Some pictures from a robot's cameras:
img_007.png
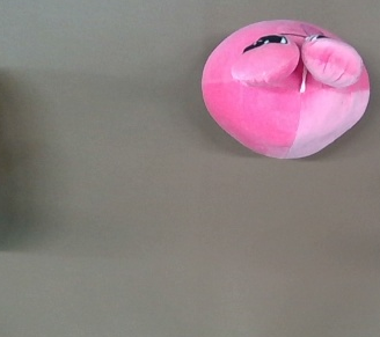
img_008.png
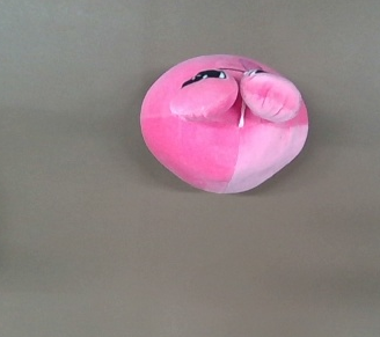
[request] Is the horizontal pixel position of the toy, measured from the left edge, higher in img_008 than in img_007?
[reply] no
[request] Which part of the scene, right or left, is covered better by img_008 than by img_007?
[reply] right
